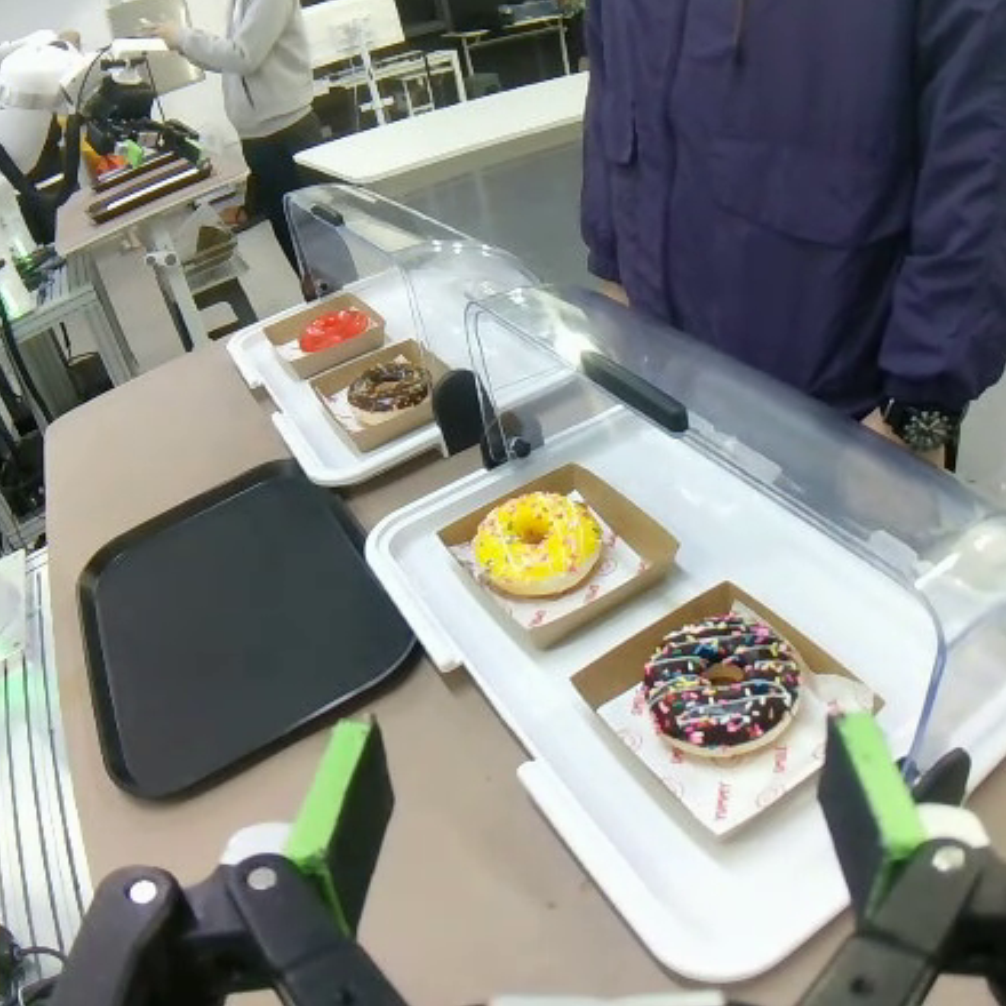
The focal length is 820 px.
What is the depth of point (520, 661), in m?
0.55
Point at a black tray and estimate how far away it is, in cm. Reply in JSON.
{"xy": [238, 616], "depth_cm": 62.8}
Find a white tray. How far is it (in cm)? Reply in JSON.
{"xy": [721, 908], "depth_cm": 38.3}
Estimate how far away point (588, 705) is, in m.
0.51
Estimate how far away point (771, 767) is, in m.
0.44
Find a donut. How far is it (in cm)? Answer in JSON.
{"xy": [721, 684], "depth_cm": 45.8}
